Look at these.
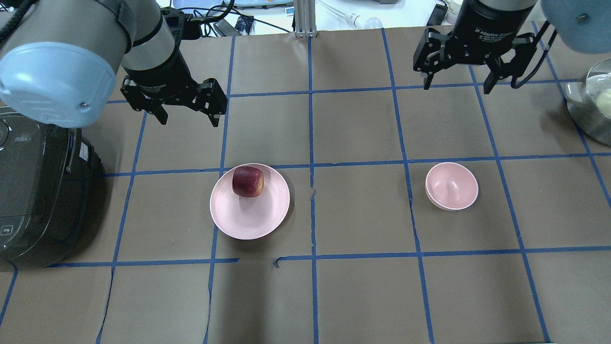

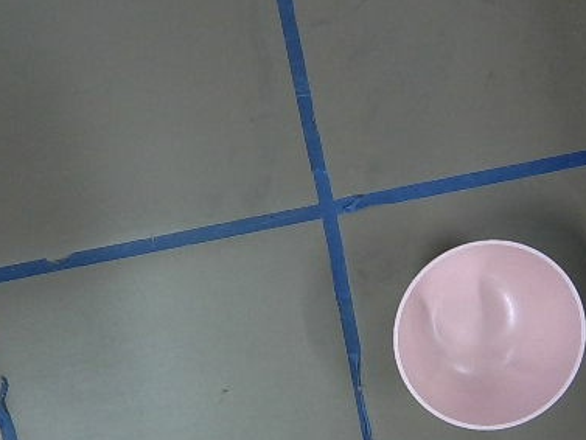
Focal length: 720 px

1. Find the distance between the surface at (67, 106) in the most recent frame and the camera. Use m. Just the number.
0.475
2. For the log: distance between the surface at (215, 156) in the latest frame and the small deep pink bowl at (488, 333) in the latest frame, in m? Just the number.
0.218
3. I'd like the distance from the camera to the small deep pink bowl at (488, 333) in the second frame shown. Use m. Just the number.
0.481
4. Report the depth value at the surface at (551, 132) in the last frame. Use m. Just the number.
0.473
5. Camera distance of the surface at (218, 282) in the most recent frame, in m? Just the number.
0.485
